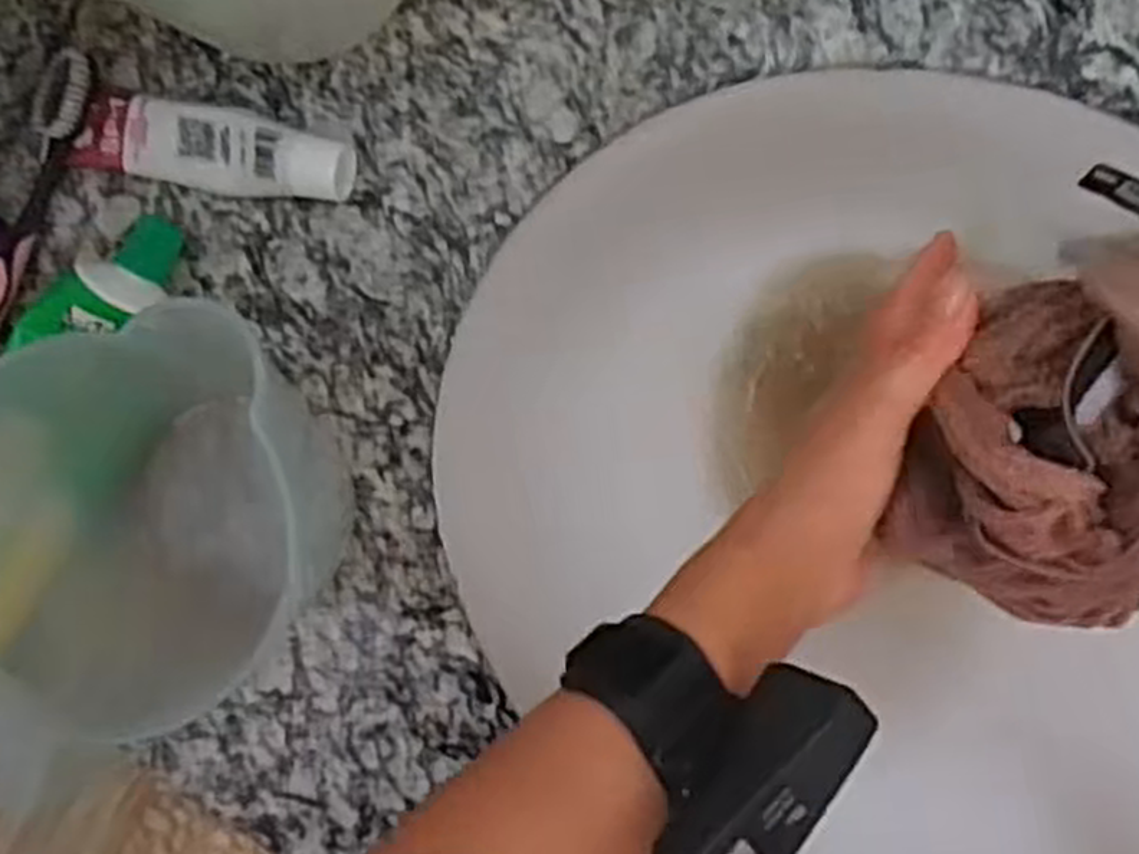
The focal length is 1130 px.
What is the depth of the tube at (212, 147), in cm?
39.9
